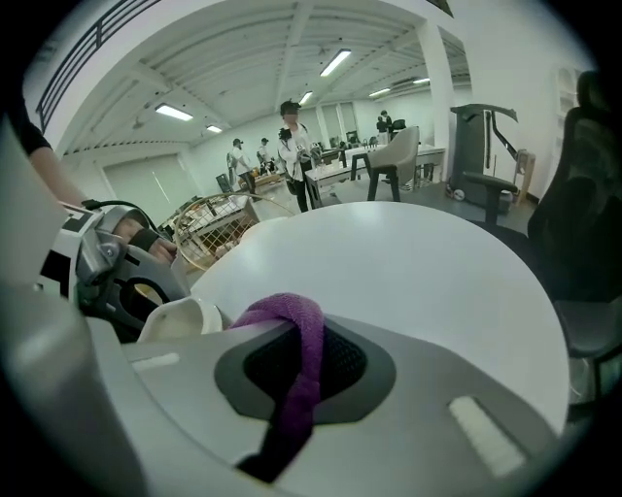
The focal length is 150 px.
depth of the spot at pixel (444, 284): 119mm
the purple cloth depth value: 82mm
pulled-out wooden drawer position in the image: not visible
which farther the spot at pixel (268, 270) or the spot at pixel (428, 198): the spot at pixel (428, 198)
